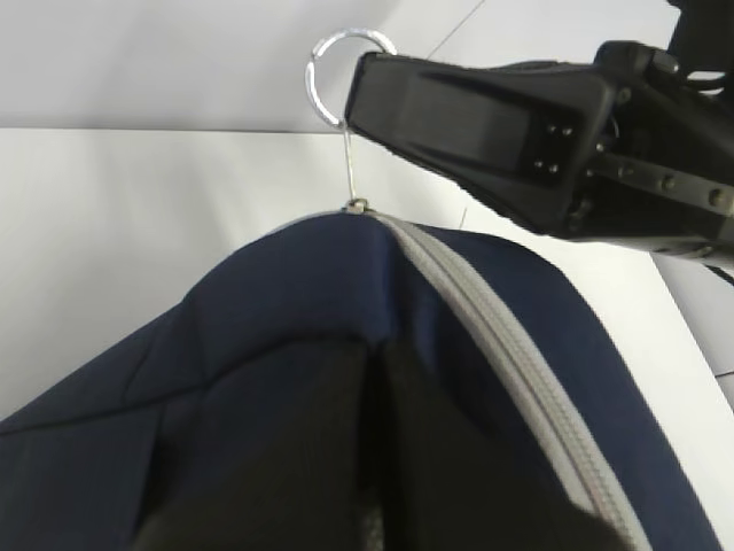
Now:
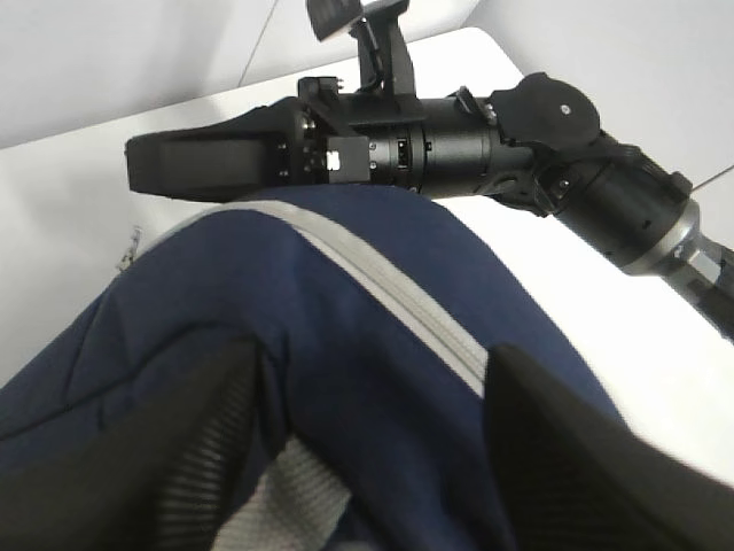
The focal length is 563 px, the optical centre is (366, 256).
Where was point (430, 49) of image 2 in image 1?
hidden
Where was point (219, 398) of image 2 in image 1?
on the gripper
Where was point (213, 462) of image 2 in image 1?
on the gripper
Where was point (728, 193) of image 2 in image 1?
out of view
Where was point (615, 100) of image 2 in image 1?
hidden
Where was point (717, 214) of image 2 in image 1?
out of view
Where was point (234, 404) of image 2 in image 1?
on the gripper
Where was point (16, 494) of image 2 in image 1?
on the gripper
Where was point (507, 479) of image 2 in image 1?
on the gripper
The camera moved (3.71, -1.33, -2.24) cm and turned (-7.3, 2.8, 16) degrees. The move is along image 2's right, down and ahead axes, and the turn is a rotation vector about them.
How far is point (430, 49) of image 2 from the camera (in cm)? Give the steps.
Same point in image 1: hidden, so can't triangulate
Estimated depth ~ 68.6 cm
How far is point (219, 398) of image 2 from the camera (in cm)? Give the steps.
Same point in image 1: it moves with the camera, so can't triangulate
Estimated depth ~ 8.8 cm
